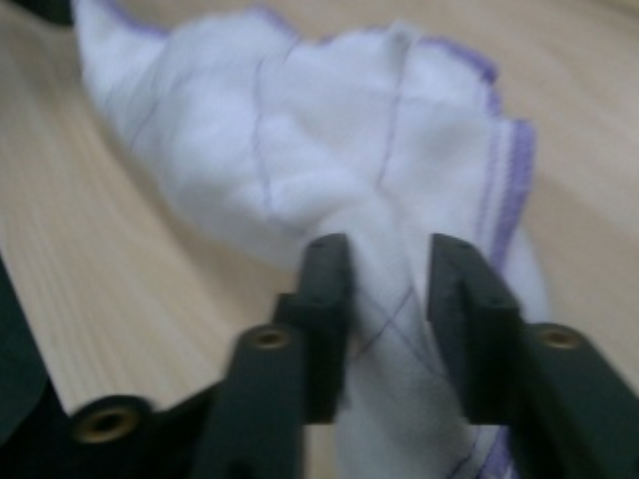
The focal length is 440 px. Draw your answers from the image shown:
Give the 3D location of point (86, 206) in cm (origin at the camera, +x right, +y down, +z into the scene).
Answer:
(-10.1, -1.4, 19.5)

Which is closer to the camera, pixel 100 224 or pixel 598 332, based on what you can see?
pixel 598 332

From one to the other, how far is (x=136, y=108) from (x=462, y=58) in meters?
0.15

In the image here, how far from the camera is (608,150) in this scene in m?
0.17

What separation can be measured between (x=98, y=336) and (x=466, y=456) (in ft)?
0.43

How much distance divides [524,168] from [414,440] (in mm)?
99

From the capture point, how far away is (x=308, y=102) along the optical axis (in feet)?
0.57

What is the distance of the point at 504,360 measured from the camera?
70mm

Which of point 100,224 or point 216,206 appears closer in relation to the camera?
point 216,206

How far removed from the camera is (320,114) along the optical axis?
6.78 inches

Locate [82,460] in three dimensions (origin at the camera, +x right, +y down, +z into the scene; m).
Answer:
(-0.028, 0.026, 0.053)

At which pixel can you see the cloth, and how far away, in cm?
(324, 128), 16.9 cm

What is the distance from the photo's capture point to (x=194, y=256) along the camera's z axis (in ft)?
0.57

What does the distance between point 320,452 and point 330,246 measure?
50 millimetres

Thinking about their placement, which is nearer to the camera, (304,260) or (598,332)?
(304,260)

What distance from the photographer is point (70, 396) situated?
0.497 ft

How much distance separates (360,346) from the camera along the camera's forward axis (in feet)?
0.31

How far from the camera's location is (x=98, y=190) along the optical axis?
0.20m
